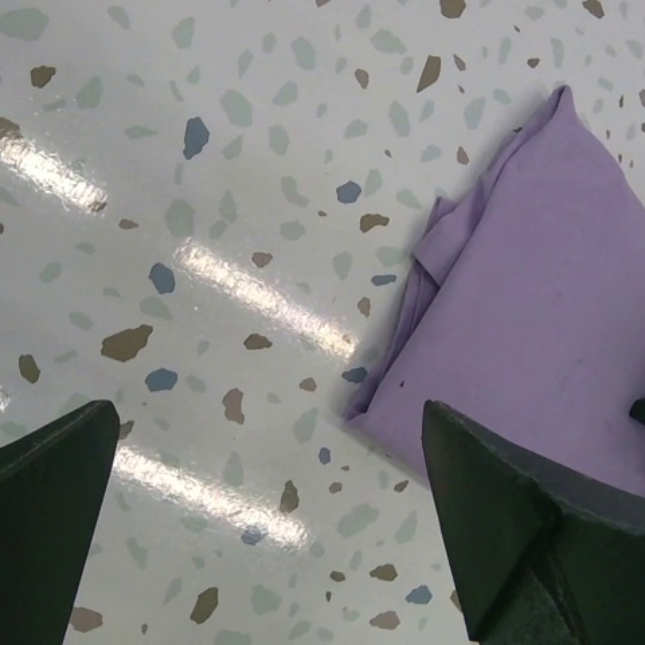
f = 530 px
Is the cloth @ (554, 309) on the left or right of the gripper as seen in the photo?

Right.

Teleop check — nudging the hand 20 centimetres forward, would it still be short of the cloth?

No.

